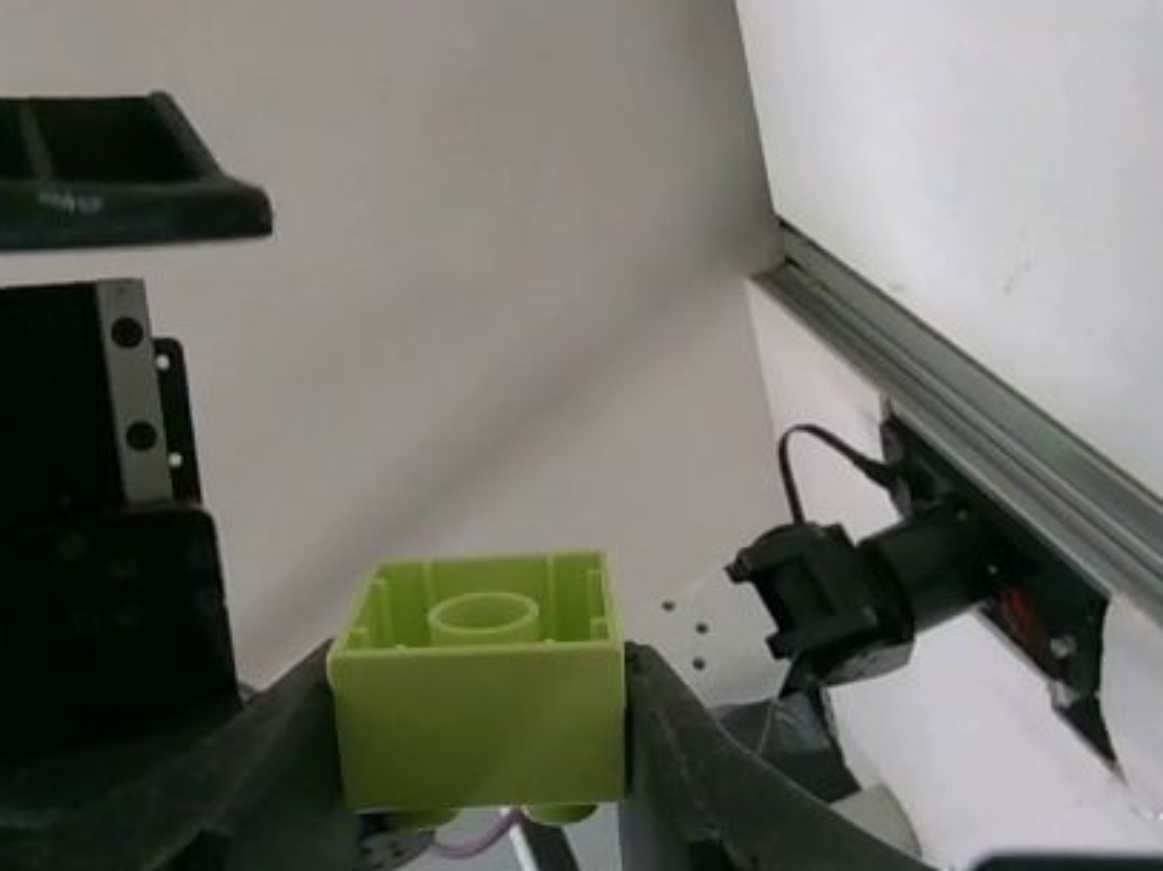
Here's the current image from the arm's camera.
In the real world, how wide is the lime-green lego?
3.2 cm
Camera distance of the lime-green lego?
12.5 cm
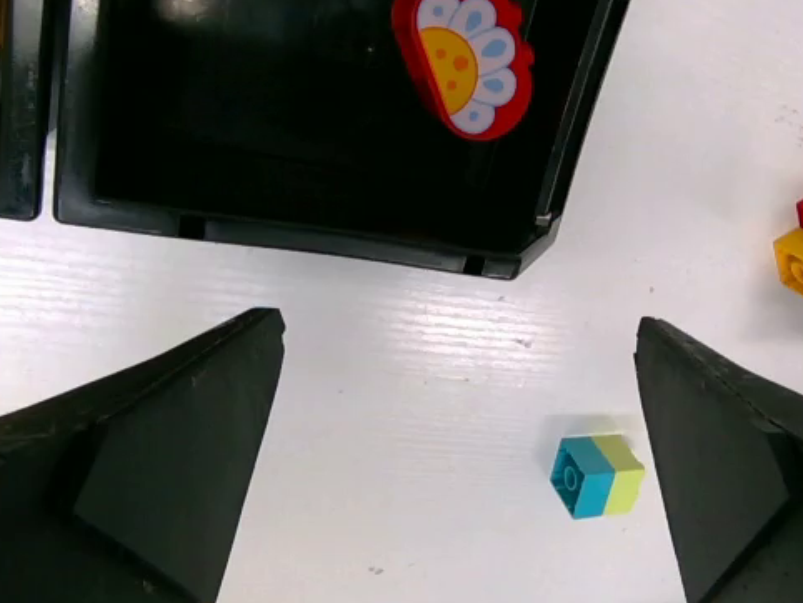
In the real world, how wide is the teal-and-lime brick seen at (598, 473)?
5.2 cm
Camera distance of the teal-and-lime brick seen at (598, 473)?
35.7 cm
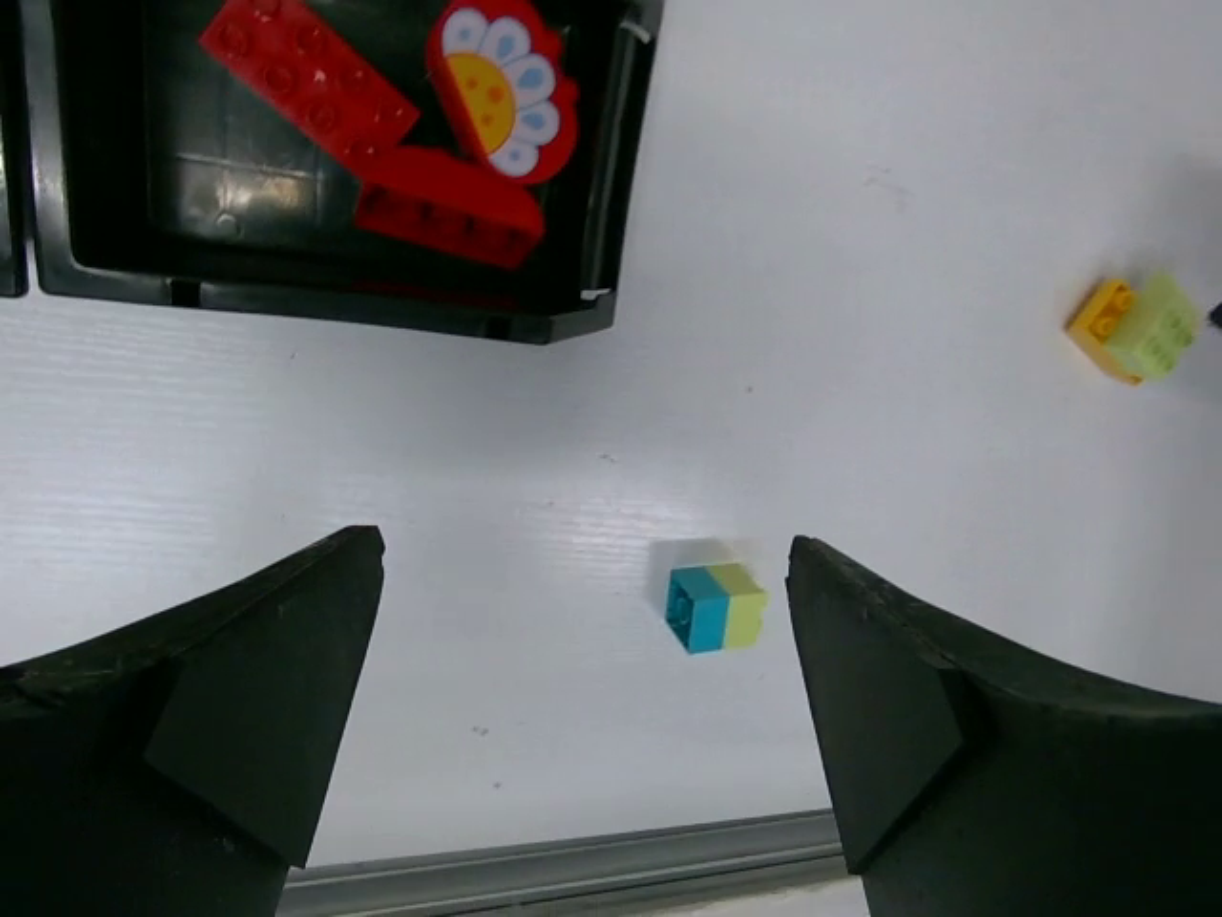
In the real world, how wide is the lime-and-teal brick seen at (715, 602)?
5.0 cm
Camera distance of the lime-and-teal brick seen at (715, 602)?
37.0 cm
